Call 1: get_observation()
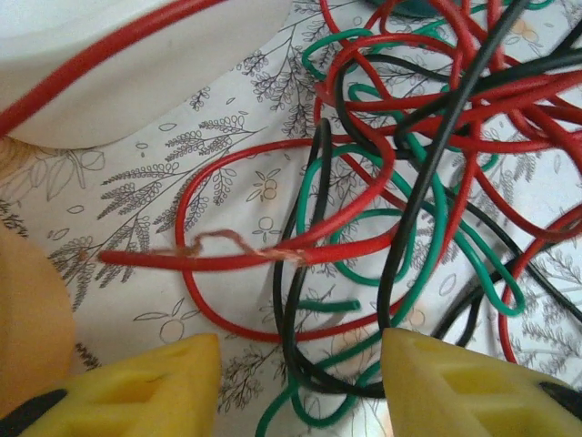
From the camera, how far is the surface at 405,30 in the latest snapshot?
It's roughly 184 millimetres from the lens.
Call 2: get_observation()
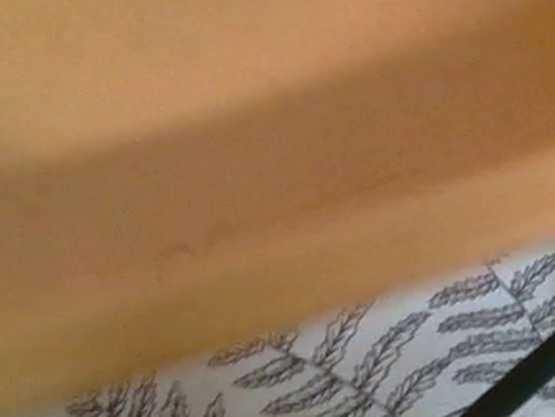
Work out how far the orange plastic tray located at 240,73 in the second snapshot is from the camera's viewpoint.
About 122 millimetres from the camera.
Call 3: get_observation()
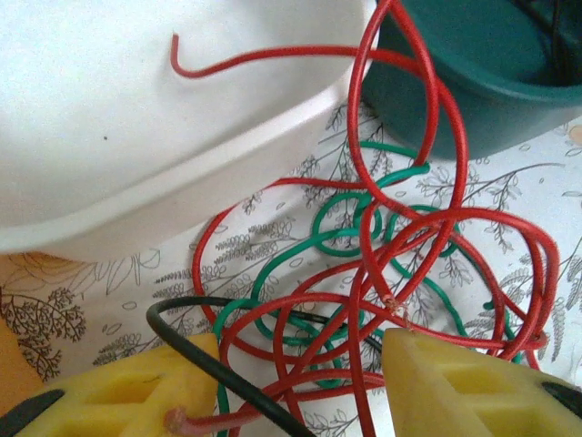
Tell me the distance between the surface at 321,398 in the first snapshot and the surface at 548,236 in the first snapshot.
101 millimetres or so.
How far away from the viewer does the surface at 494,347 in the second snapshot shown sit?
Depth: 110 millimetres.
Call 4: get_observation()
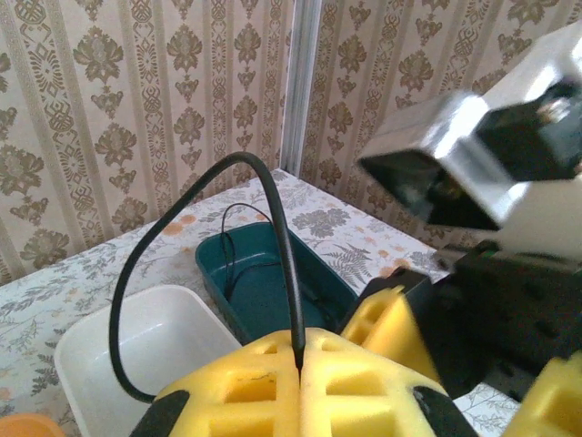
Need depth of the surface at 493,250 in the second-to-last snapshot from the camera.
Estimated at 164 millimetres.
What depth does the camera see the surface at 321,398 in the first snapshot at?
I'd say 125 millimetres.
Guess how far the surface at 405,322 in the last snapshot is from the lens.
Approximately 144 millimetres.
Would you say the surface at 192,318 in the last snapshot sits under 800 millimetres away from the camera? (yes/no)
Yes.
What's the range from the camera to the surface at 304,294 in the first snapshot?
It's 135 millimetres away.
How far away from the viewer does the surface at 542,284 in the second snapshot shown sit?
The camera is 112 millimetres from the surface at 542,284 in the second snapshot shown.
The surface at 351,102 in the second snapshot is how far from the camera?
Approximately 118 millimetres.
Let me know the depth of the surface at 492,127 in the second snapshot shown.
Depth: 115 millimetres.
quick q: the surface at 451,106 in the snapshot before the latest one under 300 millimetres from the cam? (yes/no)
Yes.
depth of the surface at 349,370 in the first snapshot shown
I'd say 129 millimetres.
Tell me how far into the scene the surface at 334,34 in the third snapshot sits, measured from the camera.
It's about 136 millimetres away.
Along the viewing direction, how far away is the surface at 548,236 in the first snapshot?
Depth: 128 millimetres.
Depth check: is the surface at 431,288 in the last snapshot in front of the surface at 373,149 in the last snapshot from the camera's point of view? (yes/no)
No.
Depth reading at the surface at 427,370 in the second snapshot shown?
Looks like 109 millimetres.
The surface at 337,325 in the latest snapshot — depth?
Estimated at 516 millimetres.
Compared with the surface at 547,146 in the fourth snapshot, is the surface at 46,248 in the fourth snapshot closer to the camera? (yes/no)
No.
